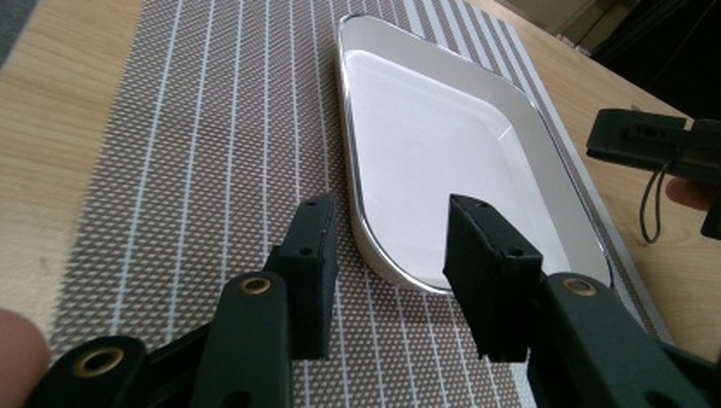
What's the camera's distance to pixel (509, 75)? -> 30.6 centimetres
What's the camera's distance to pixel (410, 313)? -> 14.0 centimetres
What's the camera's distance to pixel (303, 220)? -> 8.6 centimetres
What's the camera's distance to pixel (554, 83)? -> 35.3 centimetres
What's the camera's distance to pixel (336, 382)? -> 11.4 centimetres
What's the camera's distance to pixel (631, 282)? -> 23.8 centimetres
